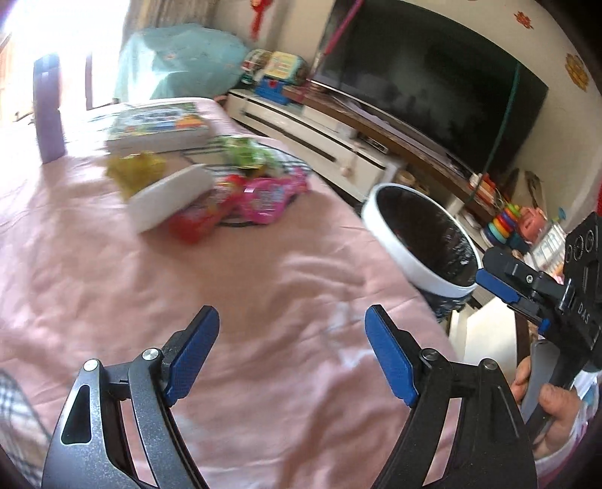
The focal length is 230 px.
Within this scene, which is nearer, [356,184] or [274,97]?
[356,184]

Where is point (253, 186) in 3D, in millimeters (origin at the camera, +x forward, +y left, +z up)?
(221, 36, 60)

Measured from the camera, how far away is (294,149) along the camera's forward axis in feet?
4.026

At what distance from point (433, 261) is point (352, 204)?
86.6 centimetres

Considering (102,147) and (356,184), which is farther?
(356,184)

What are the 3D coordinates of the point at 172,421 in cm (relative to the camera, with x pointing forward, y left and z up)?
(4.5, 3.3, -4.9)

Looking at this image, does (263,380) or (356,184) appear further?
(356,184)

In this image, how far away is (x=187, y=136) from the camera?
28.5 centimetres

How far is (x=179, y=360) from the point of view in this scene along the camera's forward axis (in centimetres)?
7.0

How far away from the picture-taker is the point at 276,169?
0.285 metres

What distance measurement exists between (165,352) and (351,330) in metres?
0.145

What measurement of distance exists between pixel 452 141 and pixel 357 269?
3.662 feet

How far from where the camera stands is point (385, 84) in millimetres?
926

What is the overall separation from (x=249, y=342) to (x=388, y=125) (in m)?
1.127

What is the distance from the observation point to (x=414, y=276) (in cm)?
22.0

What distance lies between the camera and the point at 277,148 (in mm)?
351

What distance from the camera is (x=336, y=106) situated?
102.9cm
